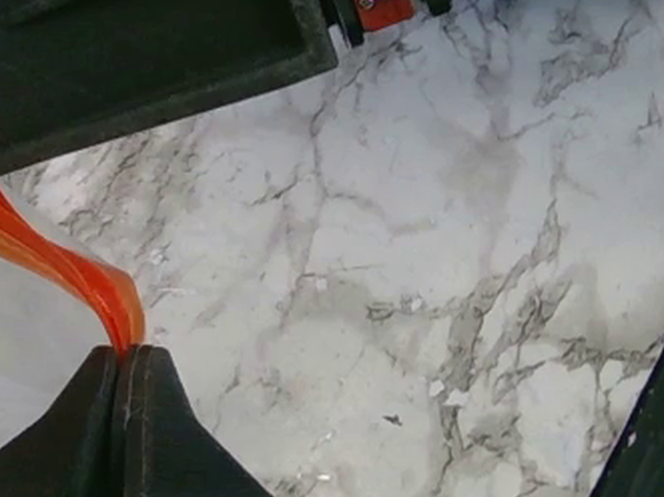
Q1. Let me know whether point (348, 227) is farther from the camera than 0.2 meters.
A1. yes

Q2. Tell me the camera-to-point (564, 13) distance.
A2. 0.49 meters

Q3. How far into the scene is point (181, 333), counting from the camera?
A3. 0.35 meters

